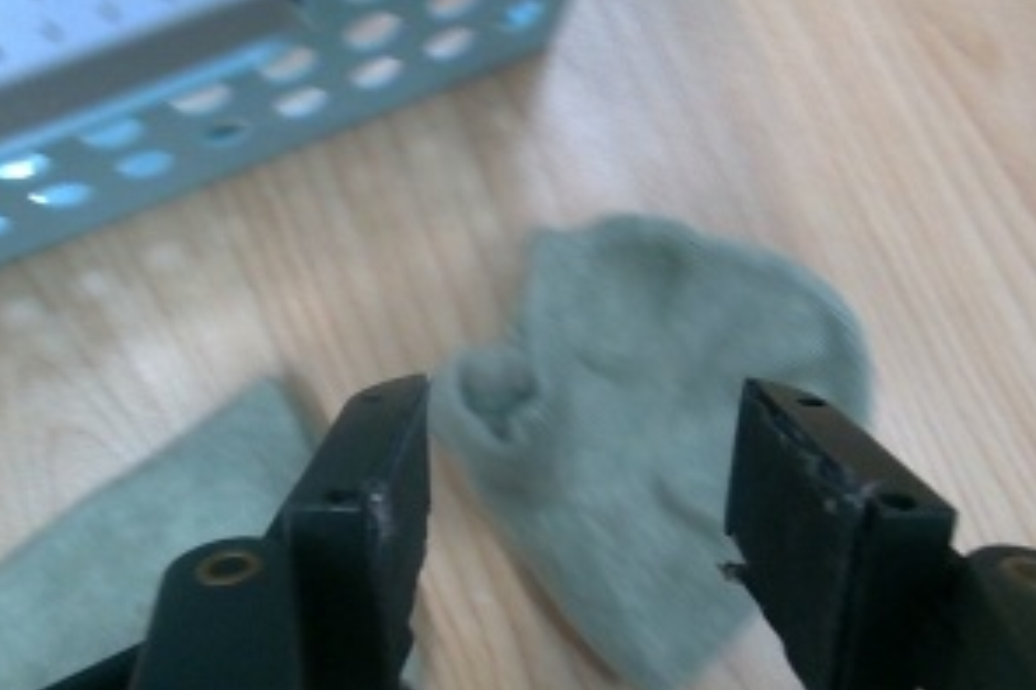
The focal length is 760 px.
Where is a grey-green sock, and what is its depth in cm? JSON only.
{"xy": [659, 460], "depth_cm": 14.5}
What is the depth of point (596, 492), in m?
0.147
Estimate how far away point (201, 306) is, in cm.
15.2
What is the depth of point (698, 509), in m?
0.143
